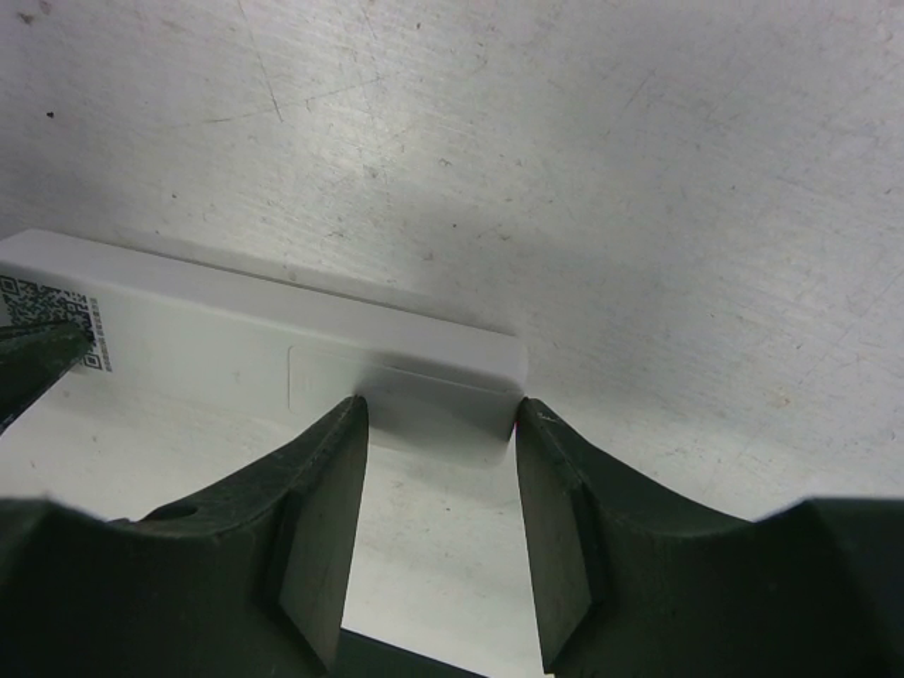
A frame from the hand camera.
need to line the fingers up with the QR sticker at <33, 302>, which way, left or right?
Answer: Left.
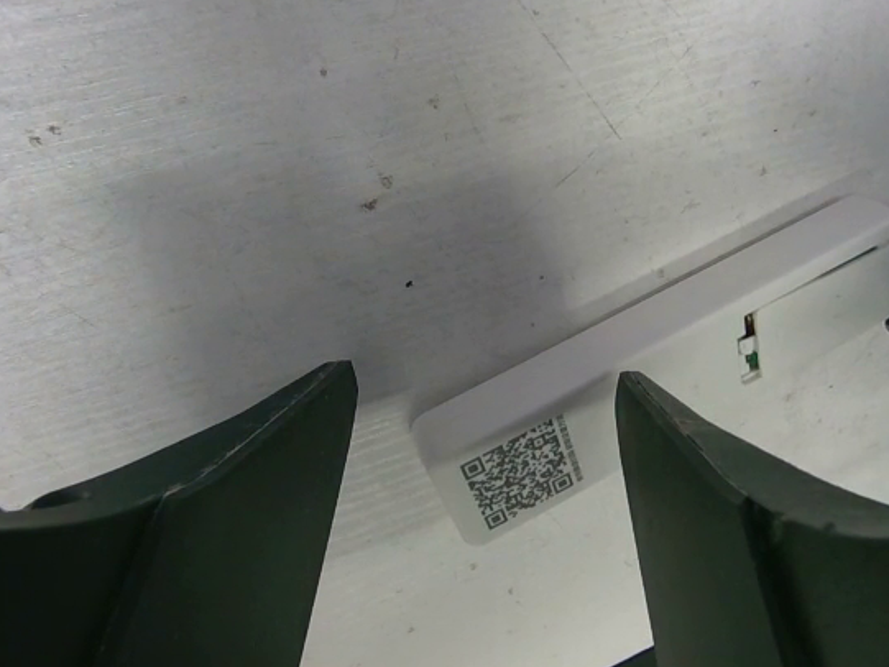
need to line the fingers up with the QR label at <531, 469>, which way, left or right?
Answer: Right.
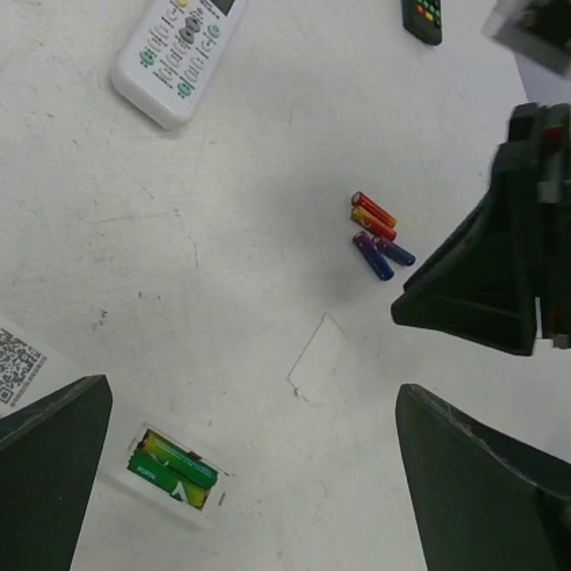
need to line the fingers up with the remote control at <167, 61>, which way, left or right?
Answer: Left.
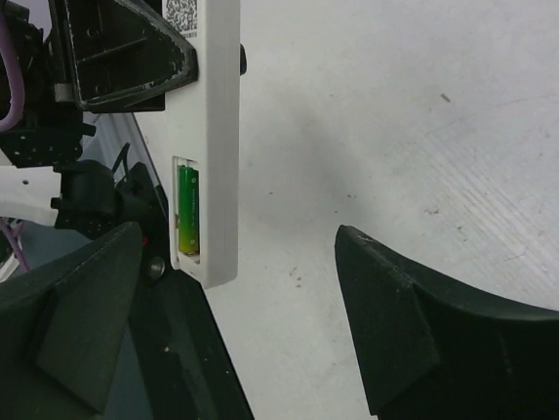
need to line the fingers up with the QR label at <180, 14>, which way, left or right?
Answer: Left.
